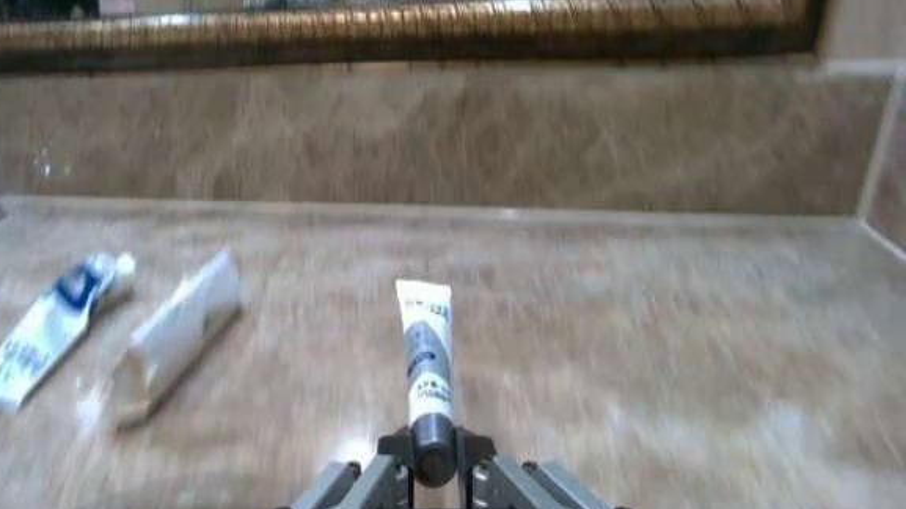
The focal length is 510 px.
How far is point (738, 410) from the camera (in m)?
0.350
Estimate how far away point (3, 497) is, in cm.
31.6
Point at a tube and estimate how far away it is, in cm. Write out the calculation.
Position in the image: (432, 371)
Edges: (409, 384), (451, 380)
Size in pixels = √((451 - 409)² + (384 - 380)²) = 42 px
Actual size ≈ 1.9 cm
Distance from the camera = focal length × actual size / size in pixels = 510 × 1.9 / 42 = 23.1 cm
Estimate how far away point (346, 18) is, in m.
0.565
